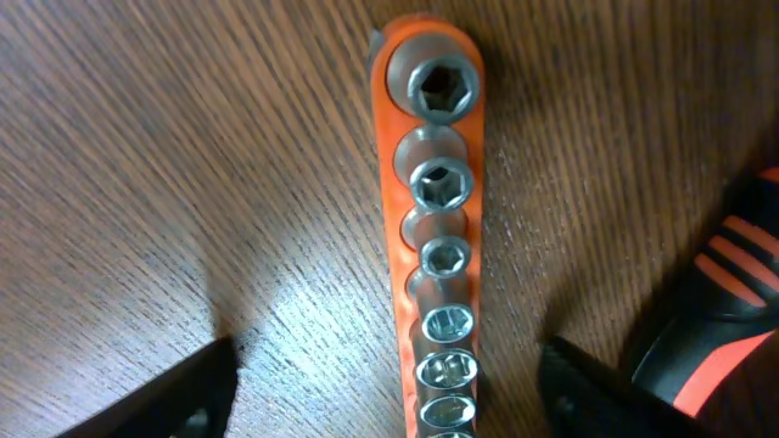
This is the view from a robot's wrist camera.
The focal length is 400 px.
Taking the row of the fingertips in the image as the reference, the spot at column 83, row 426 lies below it.
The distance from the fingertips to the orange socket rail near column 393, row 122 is 6.1 centimetres.
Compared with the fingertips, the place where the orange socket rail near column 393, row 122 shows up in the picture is higher.
